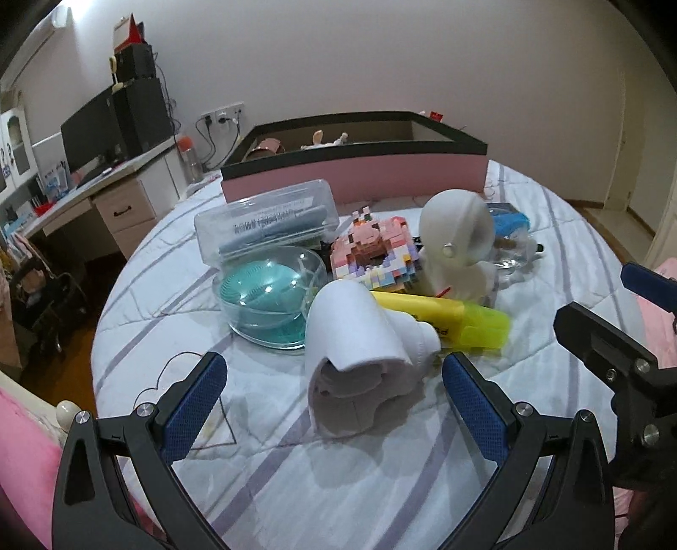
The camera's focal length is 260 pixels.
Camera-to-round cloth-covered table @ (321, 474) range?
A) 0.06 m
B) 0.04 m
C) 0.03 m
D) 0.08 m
D)
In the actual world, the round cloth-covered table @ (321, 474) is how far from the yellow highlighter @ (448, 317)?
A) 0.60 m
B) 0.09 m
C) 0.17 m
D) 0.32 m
B)
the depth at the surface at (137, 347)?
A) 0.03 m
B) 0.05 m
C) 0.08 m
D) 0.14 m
D)
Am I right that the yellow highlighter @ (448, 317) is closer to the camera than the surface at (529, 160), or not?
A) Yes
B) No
A)
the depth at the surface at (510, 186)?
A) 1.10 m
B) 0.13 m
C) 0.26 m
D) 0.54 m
C)
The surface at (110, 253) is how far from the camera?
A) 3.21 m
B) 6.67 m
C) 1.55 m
C)
